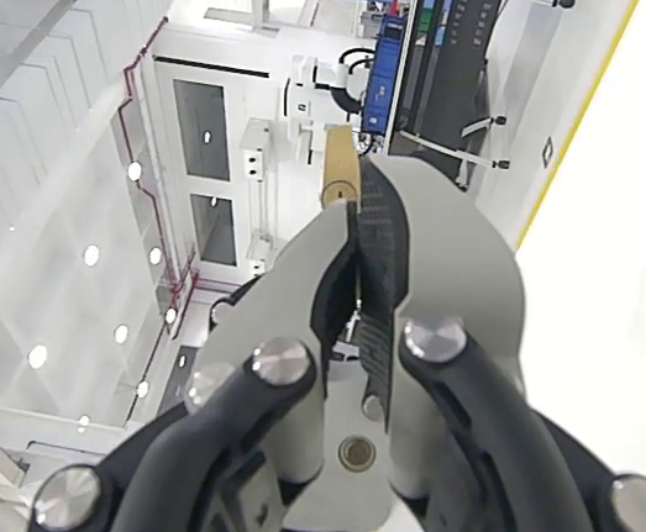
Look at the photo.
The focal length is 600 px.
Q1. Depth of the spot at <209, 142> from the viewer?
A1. 671.0 centimeters

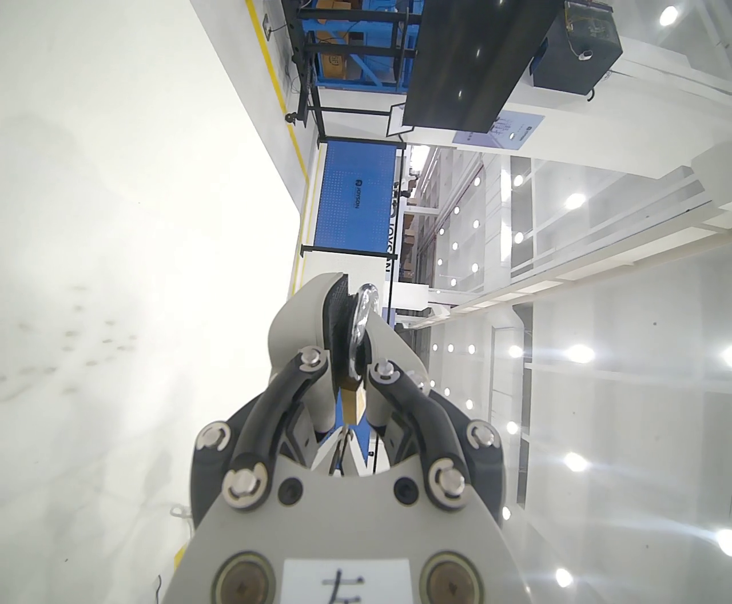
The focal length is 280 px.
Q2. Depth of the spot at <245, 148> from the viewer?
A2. 35.8 centimeters

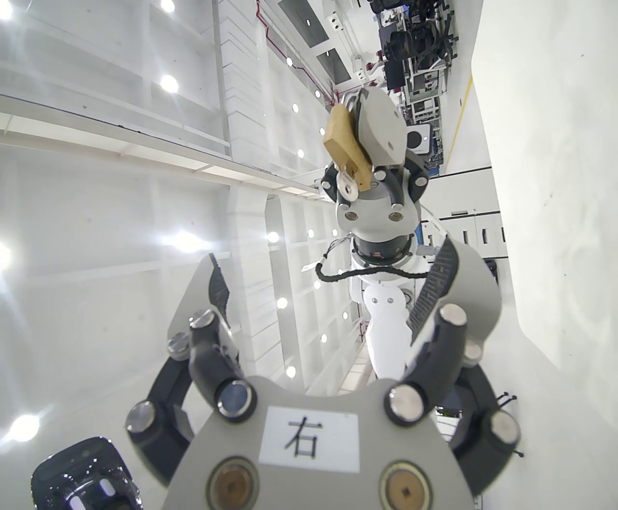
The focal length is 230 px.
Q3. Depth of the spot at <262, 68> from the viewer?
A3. 439.4 centimeters

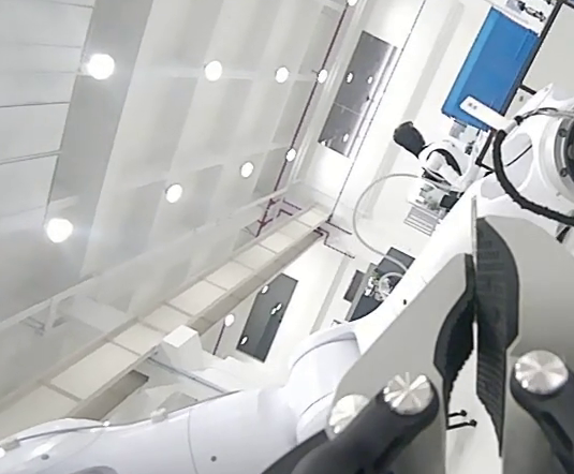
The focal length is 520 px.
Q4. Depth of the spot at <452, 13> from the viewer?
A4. 594.6 centimeters

